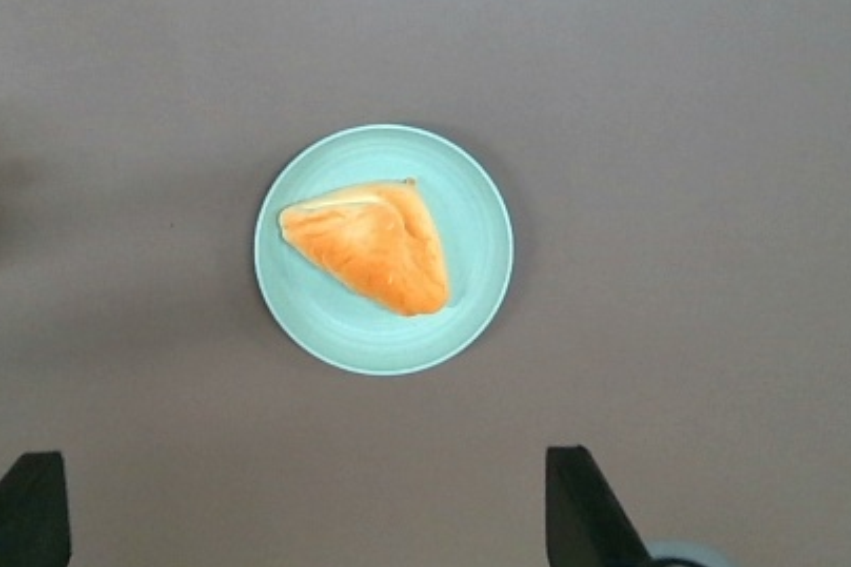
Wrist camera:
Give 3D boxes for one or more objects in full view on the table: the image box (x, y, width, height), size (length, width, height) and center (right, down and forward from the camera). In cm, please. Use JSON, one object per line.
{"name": "light green plate", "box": [255, 124, 259, 251], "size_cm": [19.7, 19.3, 1.5], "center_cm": [-3.2, -2.6, 64.2]}

